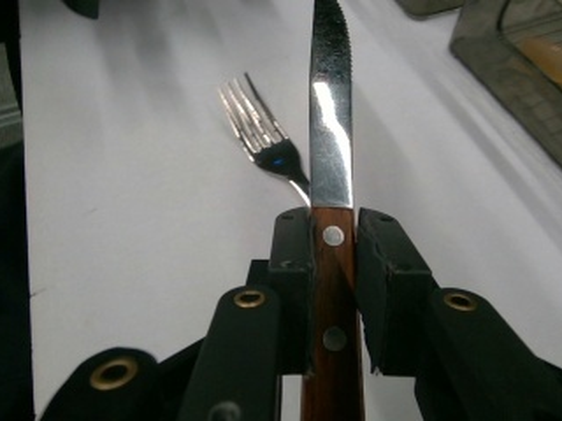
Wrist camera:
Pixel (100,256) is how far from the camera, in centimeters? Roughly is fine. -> around 18 centimeters
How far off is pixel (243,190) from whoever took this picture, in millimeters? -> around 196 millimeters
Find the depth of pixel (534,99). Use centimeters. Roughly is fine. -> around 19 centimeters
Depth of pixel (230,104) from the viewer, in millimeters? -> around 229 millimeters
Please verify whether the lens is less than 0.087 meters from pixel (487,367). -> yes
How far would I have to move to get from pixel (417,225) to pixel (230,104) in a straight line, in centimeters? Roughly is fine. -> around 13 centimeters
